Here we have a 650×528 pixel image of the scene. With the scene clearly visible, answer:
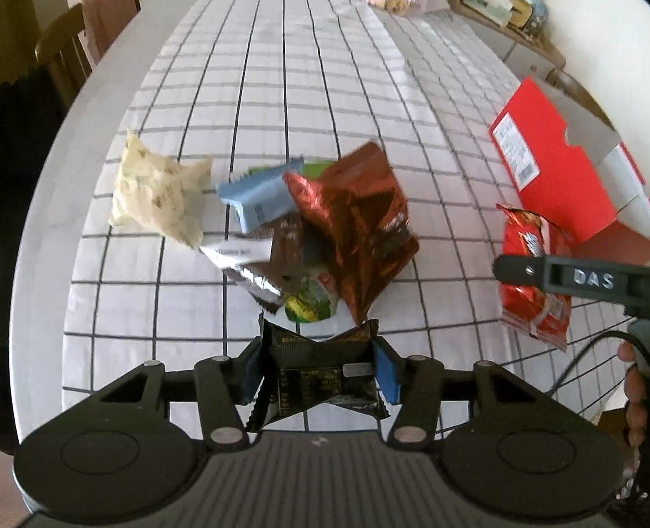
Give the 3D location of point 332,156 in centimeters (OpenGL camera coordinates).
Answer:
(0.7, 9.5, -26.4)

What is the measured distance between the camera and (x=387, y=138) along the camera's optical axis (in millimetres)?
292

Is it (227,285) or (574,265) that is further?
(227,285)

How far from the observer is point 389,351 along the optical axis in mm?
114

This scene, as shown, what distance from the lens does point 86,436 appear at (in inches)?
1.80

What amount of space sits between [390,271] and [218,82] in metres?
0.269

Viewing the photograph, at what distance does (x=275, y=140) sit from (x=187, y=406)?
0.729 ft

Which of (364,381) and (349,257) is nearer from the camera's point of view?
(364,381)

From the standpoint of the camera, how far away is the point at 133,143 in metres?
0.180

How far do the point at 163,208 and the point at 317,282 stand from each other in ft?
0.361

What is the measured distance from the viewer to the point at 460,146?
319mm

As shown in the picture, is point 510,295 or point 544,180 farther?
point 544,180

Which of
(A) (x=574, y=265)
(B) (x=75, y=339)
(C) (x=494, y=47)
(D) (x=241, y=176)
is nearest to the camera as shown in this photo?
(A) (x=574, y=265)

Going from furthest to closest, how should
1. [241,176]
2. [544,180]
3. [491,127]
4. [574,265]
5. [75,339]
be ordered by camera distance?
1. [491,127]
2. [544,180]
3. [241,176]
4. [75,339]
5. [574,265]

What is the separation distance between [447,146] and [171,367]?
1.090 ft

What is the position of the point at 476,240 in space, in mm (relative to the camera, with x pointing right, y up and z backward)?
(138, 22, -261)

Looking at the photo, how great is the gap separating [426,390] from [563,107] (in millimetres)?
441

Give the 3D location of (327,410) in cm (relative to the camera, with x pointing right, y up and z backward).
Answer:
(0.2, -9.0, -17.8)

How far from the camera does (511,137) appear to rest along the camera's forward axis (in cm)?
30.7

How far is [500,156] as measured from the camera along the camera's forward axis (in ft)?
1.092

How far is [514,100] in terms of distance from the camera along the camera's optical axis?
289mm

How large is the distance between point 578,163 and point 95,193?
436 millimetres

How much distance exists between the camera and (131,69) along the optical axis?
0.906 ft
